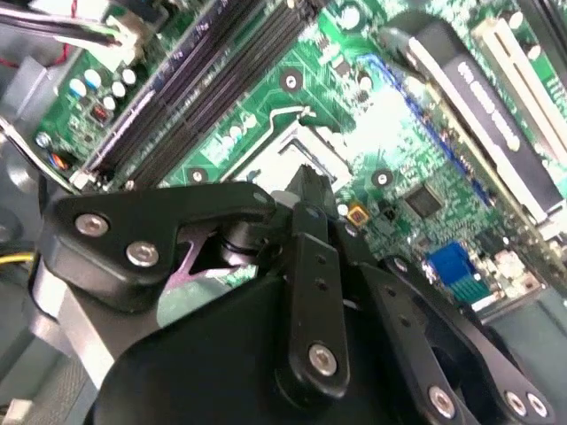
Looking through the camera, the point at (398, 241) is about 0.224 meters away.
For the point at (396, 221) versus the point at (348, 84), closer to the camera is the point at (348, 84).
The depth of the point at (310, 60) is 0.169 meters.
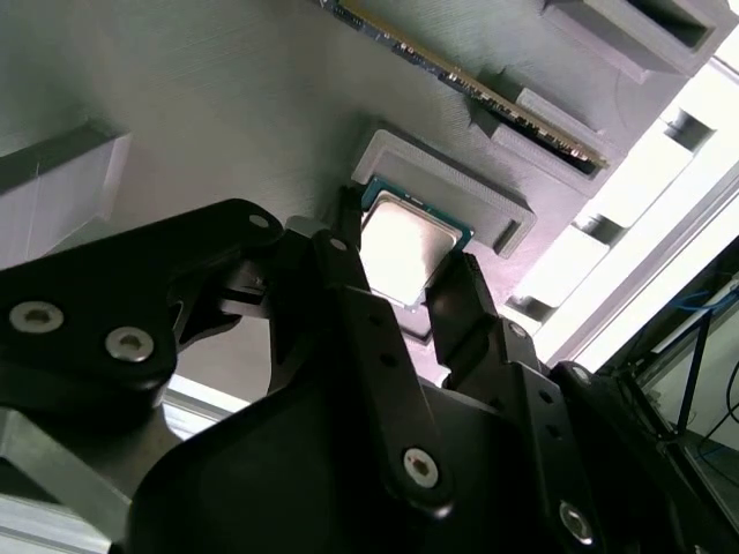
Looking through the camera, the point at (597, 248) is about 0.169 meters away.
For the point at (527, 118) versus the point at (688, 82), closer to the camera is the point at (527, 118).
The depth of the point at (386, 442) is 0.065 meters.
